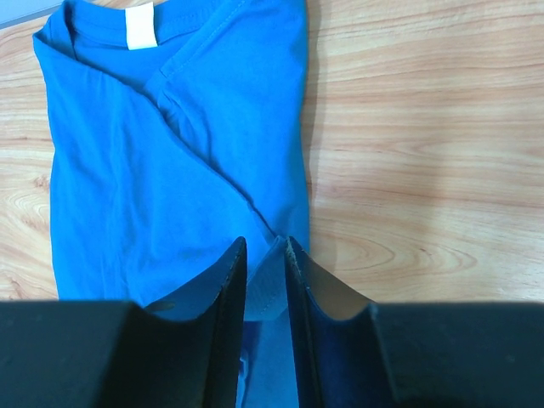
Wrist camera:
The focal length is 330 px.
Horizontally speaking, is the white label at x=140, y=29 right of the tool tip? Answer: No
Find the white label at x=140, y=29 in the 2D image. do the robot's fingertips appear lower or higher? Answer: Lower
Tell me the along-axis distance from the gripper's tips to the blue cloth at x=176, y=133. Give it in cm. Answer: 7.4 centimetres
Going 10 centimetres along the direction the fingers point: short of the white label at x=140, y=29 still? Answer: Yes
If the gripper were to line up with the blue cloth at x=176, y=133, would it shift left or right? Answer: Left
